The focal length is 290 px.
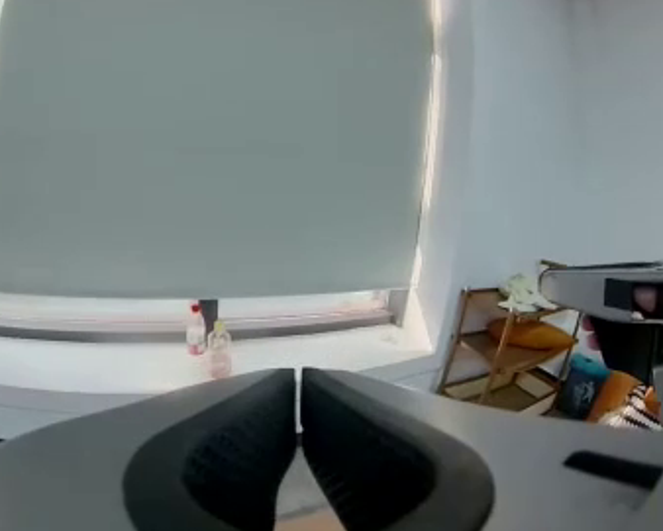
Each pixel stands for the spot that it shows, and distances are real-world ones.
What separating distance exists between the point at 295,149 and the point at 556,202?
1686 millimetres

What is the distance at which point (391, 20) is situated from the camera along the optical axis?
112.4 centimetres

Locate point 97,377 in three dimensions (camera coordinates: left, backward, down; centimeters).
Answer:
(85.2, -89.4, 44.5)

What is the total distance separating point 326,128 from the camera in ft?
3.794

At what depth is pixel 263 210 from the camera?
114.9 cm

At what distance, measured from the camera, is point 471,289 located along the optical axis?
1.458 meters

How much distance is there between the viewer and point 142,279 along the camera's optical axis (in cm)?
102.2

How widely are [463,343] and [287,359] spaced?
0.842m

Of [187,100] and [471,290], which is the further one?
[471,290]

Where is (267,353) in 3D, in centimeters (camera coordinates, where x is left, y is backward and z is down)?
(27.1, -126.0, 38.8)

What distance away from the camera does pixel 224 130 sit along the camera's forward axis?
3.262 ft

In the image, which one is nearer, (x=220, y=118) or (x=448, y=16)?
(x=220, y=118)

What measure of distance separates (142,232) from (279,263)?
565 millimetres

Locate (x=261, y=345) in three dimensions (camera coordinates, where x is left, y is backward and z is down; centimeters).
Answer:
(30.9, -131.0, 36.9)

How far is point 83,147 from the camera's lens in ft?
2.625

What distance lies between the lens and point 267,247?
1199 mm

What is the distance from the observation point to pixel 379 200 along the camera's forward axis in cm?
135.9

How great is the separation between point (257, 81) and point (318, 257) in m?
0.783

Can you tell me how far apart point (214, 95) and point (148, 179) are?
0.406 meters

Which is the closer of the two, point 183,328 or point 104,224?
point 104,224

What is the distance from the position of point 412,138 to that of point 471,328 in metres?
1.012
